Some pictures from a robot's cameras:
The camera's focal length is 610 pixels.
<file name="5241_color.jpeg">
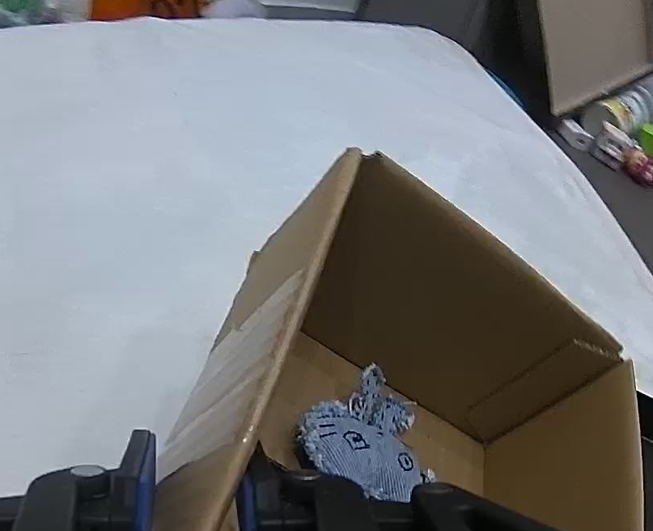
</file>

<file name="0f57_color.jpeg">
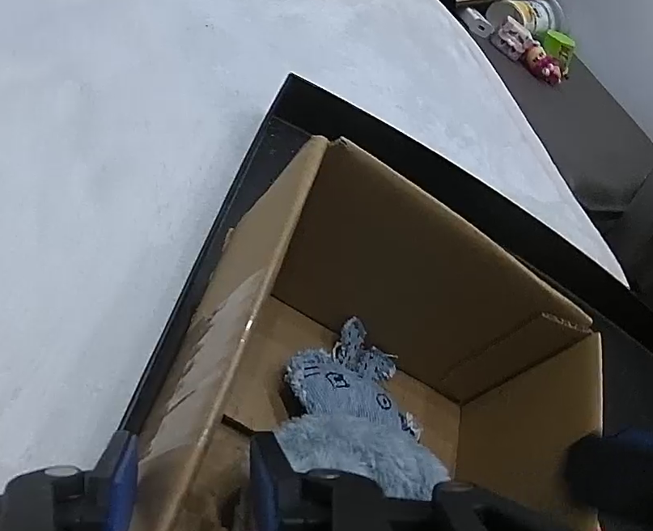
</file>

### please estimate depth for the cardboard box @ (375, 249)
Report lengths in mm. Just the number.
254

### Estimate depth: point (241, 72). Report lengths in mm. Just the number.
397

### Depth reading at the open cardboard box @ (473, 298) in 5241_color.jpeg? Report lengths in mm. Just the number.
237

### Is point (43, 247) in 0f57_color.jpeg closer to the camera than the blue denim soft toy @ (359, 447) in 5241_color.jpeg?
no

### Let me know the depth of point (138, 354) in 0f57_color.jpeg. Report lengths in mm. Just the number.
248

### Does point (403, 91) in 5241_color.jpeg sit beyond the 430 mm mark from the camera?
yes

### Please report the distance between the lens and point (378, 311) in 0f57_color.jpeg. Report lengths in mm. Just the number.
279

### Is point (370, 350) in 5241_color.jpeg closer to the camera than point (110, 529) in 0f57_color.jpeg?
no

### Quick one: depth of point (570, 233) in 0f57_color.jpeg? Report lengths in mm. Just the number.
481

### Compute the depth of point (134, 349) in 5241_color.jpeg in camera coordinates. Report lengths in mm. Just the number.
311

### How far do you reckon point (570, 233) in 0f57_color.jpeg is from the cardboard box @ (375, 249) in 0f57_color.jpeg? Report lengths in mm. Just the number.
295

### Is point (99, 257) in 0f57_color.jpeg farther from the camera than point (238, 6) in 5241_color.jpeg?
no

